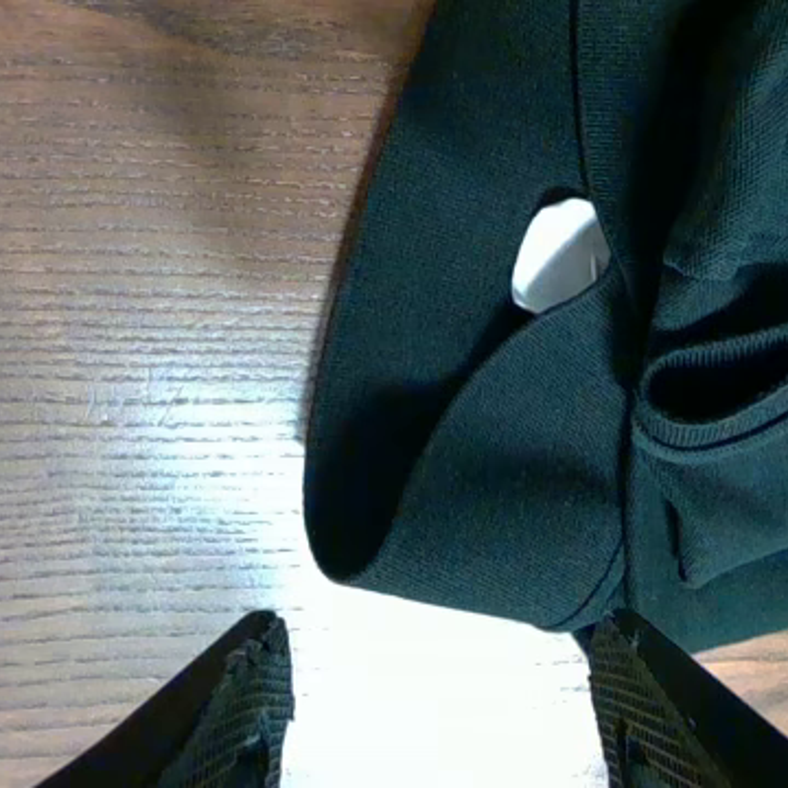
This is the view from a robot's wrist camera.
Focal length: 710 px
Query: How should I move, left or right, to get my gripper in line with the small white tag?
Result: Right
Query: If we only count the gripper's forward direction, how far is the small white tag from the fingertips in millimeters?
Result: About 93 millimetres
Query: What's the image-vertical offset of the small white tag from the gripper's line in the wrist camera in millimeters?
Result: 29 millimetres up
